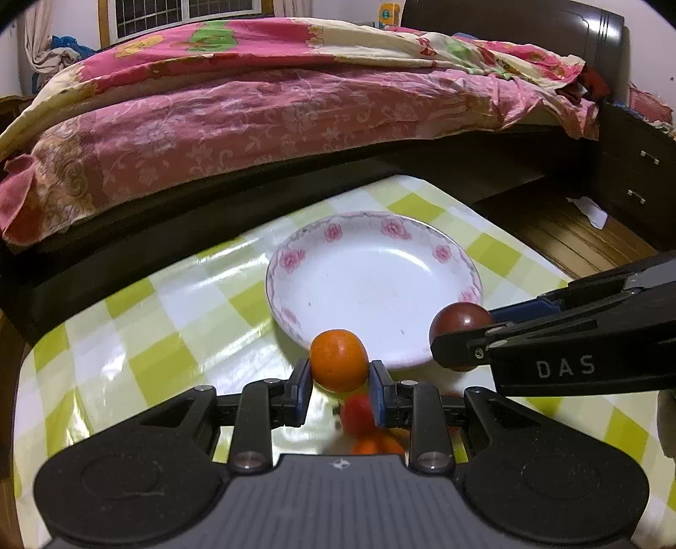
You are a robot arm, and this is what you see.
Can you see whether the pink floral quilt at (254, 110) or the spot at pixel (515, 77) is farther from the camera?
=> The spot at pixel (515, 77).
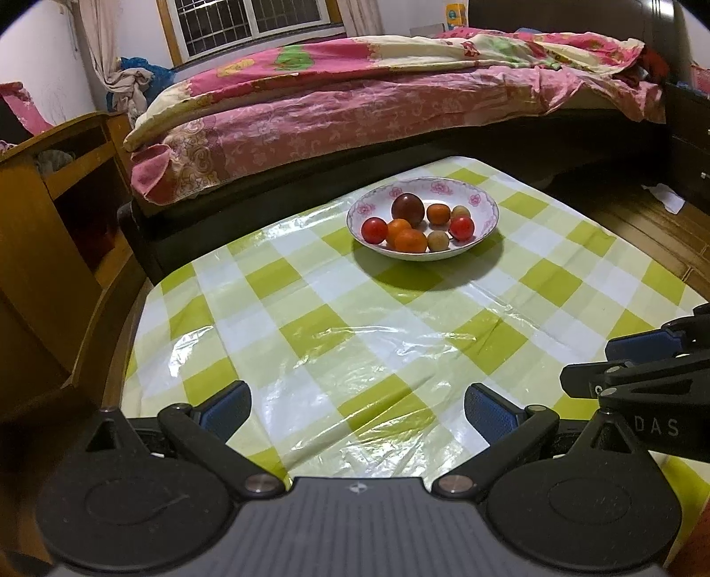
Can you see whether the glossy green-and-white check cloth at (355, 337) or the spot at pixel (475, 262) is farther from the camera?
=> The spot at pixel (475, 262).
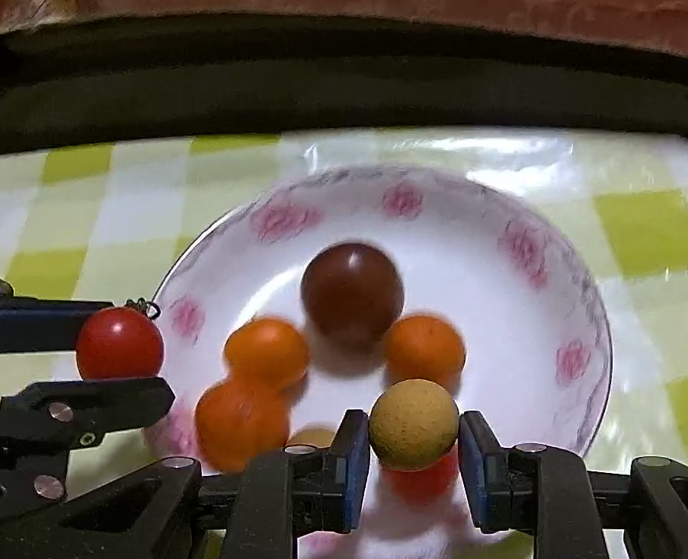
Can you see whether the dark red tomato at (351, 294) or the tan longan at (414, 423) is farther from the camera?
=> The dark red tomato.
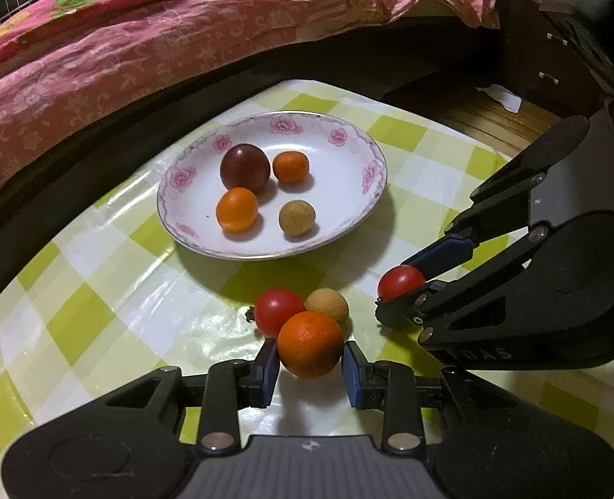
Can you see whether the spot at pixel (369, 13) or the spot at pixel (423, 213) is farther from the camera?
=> The spot at pixel (369, 13).
